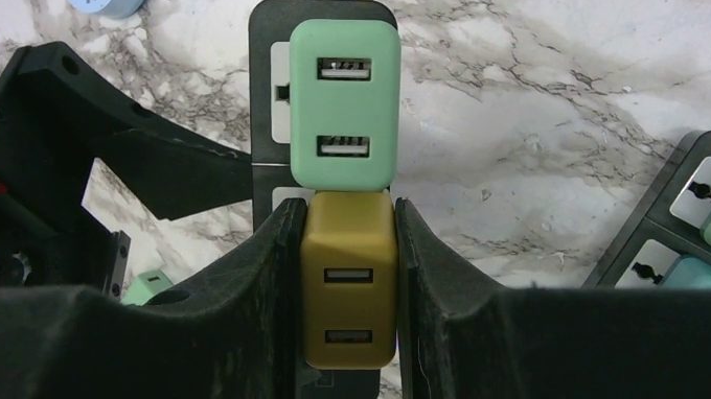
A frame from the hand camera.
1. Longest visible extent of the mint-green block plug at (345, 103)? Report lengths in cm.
It's about 4.1 centimetres long.
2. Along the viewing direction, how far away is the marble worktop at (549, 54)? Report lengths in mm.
Maybe 280 millimetres.
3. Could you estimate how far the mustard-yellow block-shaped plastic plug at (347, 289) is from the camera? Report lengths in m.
0.111 metres from the camera.
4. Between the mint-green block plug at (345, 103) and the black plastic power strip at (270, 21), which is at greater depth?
The black plastic power strip sits farther back.
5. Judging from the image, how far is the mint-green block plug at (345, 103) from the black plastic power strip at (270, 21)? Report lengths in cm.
Around 5.7 centimetres.
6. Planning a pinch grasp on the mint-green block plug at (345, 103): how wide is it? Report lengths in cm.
Roughly 2.6 centimetres.
